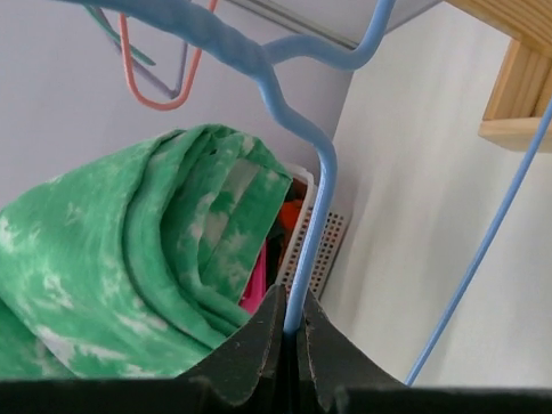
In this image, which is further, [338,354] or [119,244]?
[119,244]

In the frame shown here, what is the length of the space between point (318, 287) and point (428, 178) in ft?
0.938

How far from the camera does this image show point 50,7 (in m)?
0.879

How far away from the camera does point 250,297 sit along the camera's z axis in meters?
0.713

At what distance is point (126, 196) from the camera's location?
313 mm

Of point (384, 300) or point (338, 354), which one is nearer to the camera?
point (338, 354)

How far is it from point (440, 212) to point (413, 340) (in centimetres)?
16.2

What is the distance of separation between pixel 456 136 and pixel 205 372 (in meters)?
0.562

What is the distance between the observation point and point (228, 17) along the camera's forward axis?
0.973 m

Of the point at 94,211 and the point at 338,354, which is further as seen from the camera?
the point at 94,211

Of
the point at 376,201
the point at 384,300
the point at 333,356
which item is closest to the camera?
the point at 333,356

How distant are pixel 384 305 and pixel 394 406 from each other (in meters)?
0.602

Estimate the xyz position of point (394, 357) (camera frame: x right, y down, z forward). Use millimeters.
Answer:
(150, 191, 548)

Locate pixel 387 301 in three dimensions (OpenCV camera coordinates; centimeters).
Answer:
(15.3, 13.0, 60.0)

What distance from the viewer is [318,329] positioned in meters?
0.101

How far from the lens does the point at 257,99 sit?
1.006 m

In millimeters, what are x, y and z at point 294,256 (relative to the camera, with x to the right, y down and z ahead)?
(31, 81, 728)

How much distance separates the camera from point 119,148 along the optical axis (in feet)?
3.061

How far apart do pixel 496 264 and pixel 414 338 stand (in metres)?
0.143

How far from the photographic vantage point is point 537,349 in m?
0.367

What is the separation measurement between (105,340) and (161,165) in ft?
0.441

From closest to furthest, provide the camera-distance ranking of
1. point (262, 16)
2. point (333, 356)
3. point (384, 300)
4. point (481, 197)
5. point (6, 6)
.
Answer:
1. point (333, 356)
2. point (481, 197)
3. point (384, 300)
4. point (6, 6)
5. point (262, 16)

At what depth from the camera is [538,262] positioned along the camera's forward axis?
394 mm
